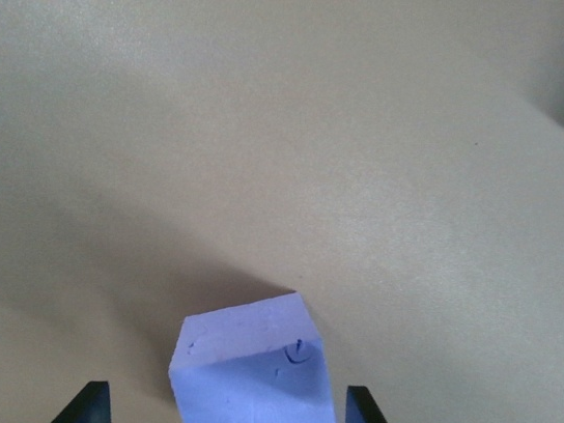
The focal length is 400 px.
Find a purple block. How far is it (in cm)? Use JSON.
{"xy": [249, 378], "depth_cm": 15.2}
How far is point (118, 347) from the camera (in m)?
0.210
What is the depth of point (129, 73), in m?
0.184
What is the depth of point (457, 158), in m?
0.202
